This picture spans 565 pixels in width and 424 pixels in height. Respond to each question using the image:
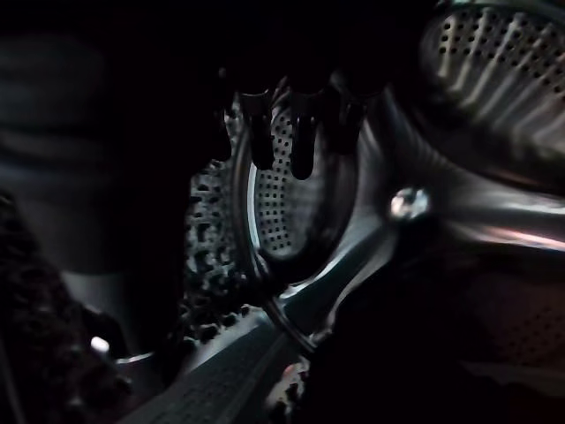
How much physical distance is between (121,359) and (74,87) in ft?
0.253

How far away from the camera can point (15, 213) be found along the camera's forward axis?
0.190m

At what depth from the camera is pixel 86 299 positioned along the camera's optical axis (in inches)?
2.85

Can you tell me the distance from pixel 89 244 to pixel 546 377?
221 mm

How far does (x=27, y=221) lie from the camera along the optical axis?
6.0 cm

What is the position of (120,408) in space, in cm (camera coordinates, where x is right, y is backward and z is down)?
(-9.2, -17.1, 11.3)

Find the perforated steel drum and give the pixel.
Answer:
(300, 194)

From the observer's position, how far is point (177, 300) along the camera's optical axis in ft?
0.293

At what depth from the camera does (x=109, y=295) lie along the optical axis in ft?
0.240

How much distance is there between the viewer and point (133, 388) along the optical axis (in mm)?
95

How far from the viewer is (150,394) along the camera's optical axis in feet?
0.335

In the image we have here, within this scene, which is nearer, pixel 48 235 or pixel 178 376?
pixel 48 235

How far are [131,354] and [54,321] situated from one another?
0.451ft

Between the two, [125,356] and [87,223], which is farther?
[125,356]

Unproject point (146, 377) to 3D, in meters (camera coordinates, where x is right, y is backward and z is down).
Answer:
(-0.042, -0.095, 0.052)

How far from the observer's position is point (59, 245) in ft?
0.208

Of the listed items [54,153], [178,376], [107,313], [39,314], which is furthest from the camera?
[39,314]

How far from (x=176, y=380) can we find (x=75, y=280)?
0.064 meters
